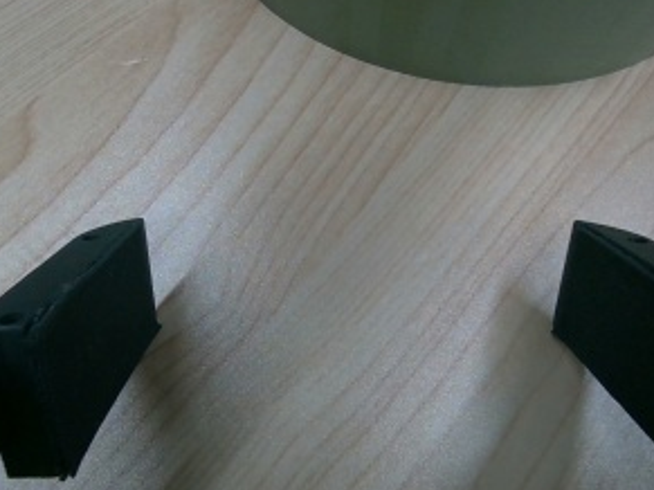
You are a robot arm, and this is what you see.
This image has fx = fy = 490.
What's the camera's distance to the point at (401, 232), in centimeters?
Close to 11.0 centimeters.

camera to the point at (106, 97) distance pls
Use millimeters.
Roughly 125 millimeters.

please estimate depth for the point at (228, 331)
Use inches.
Approximately 3.9 inches.

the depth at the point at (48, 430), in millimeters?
Somewhere near 61 millimeters.

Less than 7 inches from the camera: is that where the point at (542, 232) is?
yes

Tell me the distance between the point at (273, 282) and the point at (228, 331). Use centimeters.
It's about 1.4 centimeters.

